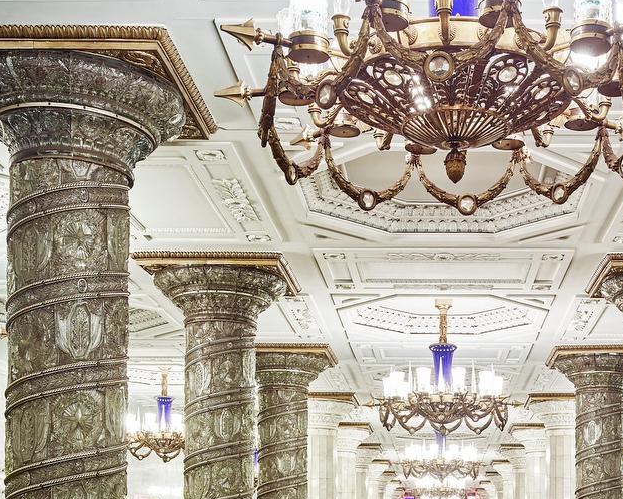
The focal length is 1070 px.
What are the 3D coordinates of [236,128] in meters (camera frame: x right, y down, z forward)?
(-0.51, -0.84, 7.78)

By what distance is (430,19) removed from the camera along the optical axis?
3.96 metres

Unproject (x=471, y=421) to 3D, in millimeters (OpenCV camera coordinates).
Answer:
(2112, 2276, 13955)

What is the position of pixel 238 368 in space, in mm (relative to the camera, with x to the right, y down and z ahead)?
(-729, 1210, 10964)

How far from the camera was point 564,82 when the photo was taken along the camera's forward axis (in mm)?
3787

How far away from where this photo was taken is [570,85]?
3779 millimetres

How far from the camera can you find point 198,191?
358 inches

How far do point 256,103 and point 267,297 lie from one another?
4.31 metres

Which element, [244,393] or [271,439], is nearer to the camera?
[244,393]

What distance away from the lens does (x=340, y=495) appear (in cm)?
2412

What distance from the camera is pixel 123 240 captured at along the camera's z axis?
22.7ft

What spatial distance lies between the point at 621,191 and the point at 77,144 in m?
4.38

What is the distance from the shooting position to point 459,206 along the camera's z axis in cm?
419

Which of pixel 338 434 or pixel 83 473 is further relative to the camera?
pixel 338 434

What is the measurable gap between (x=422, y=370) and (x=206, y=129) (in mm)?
6785

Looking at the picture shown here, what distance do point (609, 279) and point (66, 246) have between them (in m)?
6.01

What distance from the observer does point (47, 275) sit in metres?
6.61

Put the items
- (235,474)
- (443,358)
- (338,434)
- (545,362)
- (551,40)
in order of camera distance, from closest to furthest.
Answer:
(551,40) → (235,474) → (443,358) → (545,362) → (338,434)

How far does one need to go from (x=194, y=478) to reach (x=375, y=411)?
12364 millimetres

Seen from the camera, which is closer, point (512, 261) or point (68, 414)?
point (68, 414)

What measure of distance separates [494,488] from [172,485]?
18818mm

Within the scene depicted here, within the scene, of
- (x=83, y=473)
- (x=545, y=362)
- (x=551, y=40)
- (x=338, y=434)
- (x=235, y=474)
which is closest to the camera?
(x=551, y=40)

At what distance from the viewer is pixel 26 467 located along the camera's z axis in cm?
643
